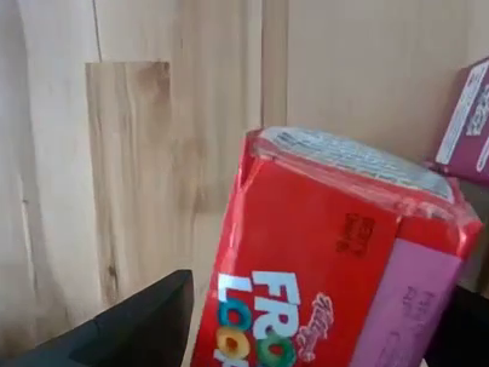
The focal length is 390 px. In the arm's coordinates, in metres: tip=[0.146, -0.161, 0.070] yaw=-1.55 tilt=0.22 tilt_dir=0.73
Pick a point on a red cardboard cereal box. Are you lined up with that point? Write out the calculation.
Red cardboard cereal box: pixel (352, 228)
Where the gripper would land: (306, 289)
Gap right in the image ≈ 0.011 m
Gap up in the image ≈ 0.025 m
Image right, in the arm's axes = (cos(yaw), sin(yaw)) = (cos(-1.55), sin(-1.55)) = (0.021, -1.000)
Image up, in the arm's axes = (-sin(yaw), cos(yaw)) = (1.000, 0.021)
Move = gap right × image right + gap up × image up = 0.011 × (0.021, -1.000) + 0.025 × (1.000, 0.021) = (0.025, -0.010) m
Goal = tip + move = (0.146, -0.161) + (0.025, -0.010) = (0.171, -0.171) m
Length of the move = √(0.025² + (-0.010)²) = 0.027 m
Lined up (within 0.02 m)? 0.027 ≥ 0.02, so no
